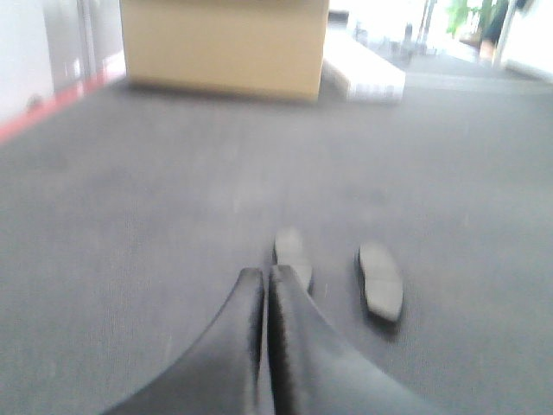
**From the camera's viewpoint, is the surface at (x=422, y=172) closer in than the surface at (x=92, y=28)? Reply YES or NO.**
YES.

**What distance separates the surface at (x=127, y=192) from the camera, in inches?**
20.3 inches.

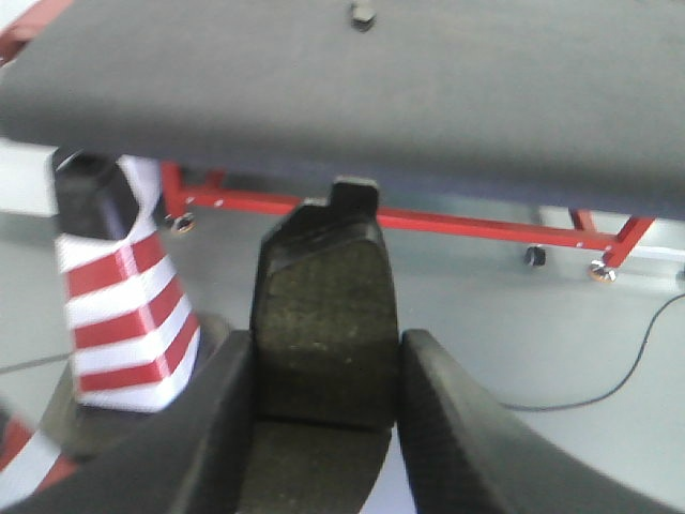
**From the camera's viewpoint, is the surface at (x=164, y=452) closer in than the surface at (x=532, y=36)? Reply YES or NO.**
YES.

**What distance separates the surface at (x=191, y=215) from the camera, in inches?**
63.6 inches.

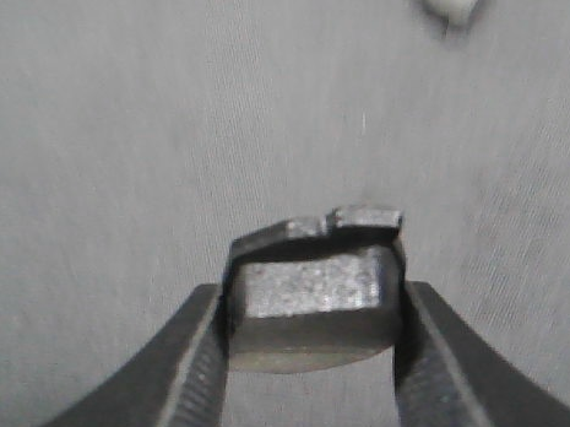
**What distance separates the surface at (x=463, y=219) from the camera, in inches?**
11.1 inches.

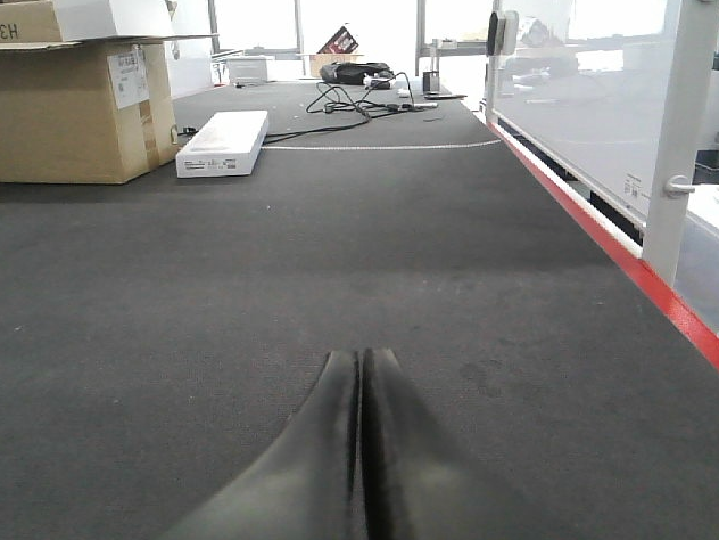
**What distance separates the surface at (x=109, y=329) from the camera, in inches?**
20.7 inches.

